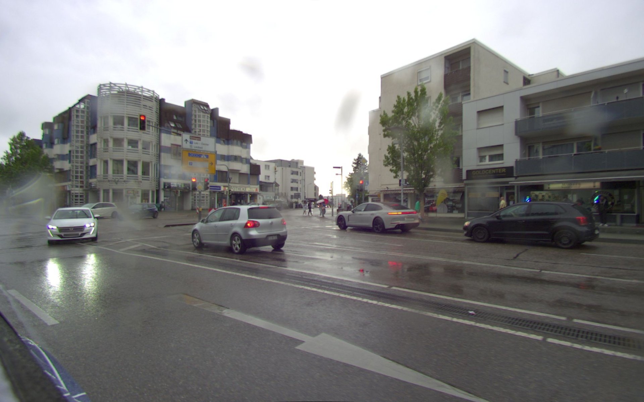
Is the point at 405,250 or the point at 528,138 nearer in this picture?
the point at 405,250

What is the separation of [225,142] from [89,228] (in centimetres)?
4884

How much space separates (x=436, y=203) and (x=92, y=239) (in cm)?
2594

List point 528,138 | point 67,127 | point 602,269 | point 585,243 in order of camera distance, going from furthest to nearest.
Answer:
point 67,127, point 528,138, point 585,243, point 602,269

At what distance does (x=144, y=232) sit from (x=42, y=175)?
49.0 m

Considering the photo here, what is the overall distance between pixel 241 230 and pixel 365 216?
7.88 meters

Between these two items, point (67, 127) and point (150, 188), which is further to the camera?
point (67, 127)

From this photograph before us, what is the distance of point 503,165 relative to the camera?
24.1 metres

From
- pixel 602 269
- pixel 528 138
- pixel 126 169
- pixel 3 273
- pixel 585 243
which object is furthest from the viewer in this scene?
pixel 126 169

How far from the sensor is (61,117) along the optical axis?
61.2m

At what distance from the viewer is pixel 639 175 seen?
18.9m

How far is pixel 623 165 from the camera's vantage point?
62.5ft

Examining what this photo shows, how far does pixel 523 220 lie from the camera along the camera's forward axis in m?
10.8

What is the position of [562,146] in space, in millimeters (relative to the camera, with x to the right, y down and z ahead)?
(16641, -3513, 22692)

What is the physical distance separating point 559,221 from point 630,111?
1428cm

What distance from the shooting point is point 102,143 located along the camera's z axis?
155ft

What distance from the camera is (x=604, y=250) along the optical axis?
27.9ft

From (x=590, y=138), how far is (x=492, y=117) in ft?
20.4

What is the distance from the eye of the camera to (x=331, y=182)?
34945 millimetres

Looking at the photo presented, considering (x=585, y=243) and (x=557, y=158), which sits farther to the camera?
(x=557, y=158)

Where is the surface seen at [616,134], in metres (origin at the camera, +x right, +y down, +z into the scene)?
(18.11, -3.83, 20.24)

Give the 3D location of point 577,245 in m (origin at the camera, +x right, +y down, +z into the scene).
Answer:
(7.44, 1.26, 9.57)

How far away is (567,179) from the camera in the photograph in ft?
69.3
